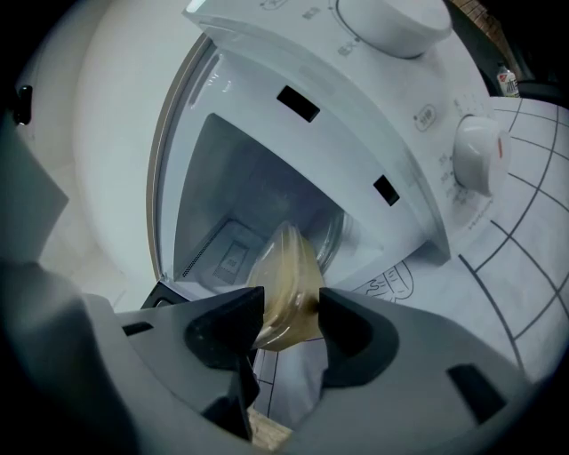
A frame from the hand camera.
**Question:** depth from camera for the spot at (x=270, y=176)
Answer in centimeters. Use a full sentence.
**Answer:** From where the picture was taken, the spot at (x=270, y=176) is about 34.5cm away.

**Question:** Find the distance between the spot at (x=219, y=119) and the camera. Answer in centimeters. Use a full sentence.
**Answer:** The spot at (x=219, y=119) has a depth from the camera of 7.2cm.

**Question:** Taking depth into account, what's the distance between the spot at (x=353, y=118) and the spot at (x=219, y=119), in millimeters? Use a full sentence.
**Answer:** The distance from the spot at (x=353, y=118) to the spot at (x=219, y=119) is 84mm.

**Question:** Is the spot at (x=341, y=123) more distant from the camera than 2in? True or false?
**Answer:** True

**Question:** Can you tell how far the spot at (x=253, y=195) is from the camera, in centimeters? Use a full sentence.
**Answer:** The depth of the spot at (x=253, y=195) is 38.5cm.

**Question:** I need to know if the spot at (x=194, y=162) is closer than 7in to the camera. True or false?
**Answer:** True

